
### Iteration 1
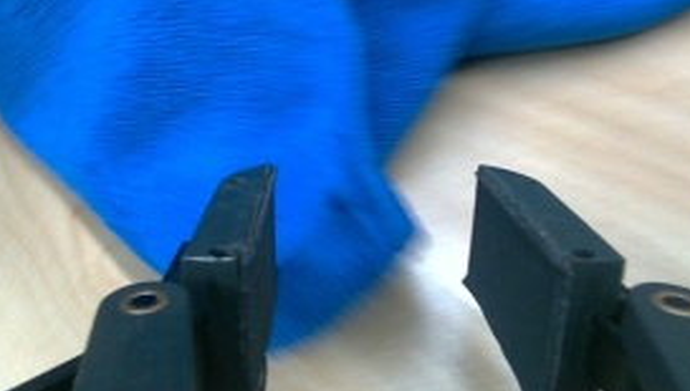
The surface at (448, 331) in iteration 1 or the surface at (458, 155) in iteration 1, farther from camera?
The surface at (458, 155) in iteration 1
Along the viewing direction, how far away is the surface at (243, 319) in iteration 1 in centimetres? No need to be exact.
About 7 cm

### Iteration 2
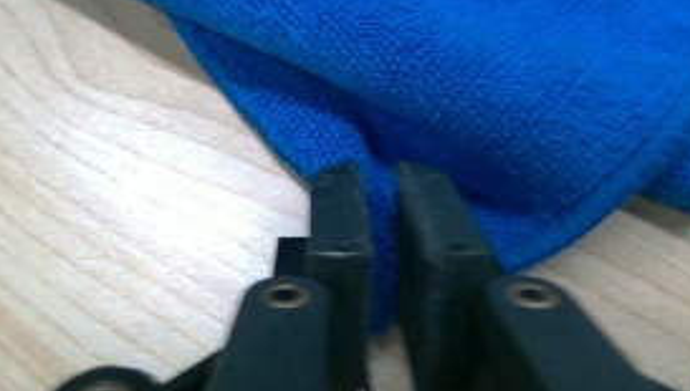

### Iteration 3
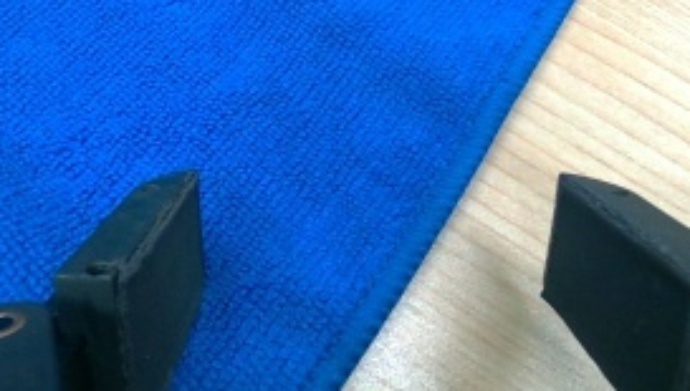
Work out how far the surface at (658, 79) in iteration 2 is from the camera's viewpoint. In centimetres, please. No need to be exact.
About 10 cm
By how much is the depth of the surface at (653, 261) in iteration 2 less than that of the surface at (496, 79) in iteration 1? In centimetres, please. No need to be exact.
5 cm

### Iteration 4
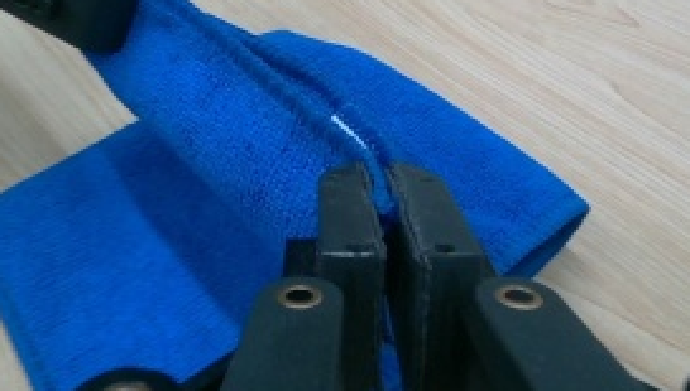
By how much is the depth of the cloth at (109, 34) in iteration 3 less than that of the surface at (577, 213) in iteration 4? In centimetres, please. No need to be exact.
4 cm
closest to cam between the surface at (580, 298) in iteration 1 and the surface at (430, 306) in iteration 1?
The surface at (580, 298) in iteration 1
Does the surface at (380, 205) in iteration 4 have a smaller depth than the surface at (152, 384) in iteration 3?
No
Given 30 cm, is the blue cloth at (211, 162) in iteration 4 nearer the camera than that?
Yes
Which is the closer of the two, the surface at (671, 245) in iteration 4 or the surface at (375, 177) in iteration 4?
The surface at (375, 177) in iteration 4
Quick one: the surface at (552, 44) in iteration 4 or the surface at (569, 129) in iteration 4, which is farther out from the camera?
The surface at (552, 44) in iteration 4
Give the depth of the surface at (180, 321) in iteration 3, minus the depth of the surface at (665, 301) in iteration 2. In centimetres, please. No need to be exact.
-3 cm
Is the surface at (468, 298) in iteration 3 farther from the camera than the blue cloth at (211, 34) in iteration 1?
No
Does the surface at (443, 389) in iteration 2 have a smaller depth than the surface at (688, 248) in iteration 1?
Yes
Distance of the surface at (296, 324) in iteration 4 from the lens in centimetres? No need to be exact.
About 7 cm
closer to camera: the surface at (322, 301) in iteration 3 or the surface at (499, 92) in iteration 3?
The surface at (322, 301) in iteration 3
